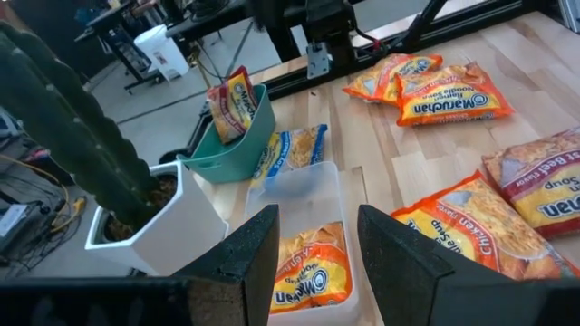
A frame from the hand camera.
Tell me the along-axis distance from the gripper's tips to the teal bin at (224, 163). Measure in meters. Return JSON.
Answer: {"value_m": 0.364}
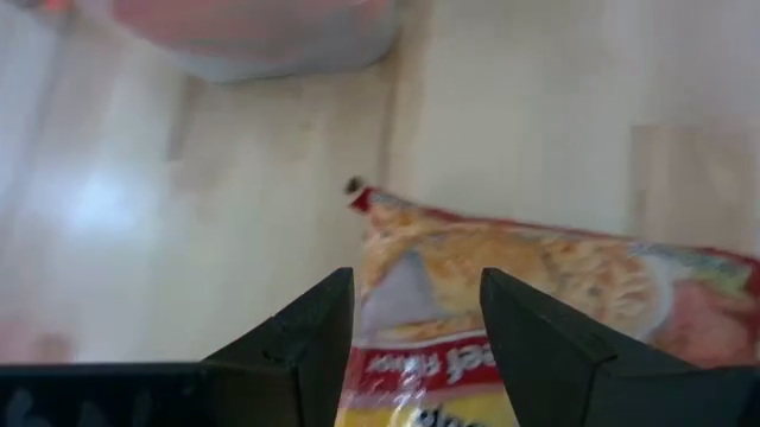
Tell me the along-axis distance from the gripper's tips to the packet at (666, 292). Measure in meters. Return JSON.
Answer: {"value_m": 0.015}
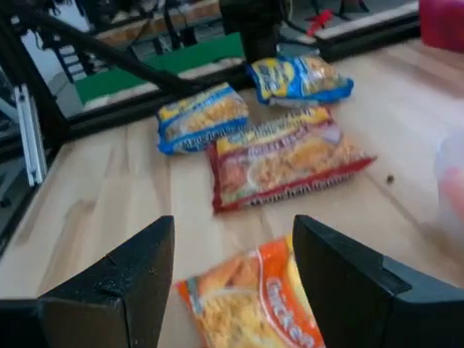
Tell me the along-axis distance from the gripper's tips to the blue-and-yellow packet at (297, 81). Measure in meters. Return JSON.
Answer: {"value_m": 0.335}
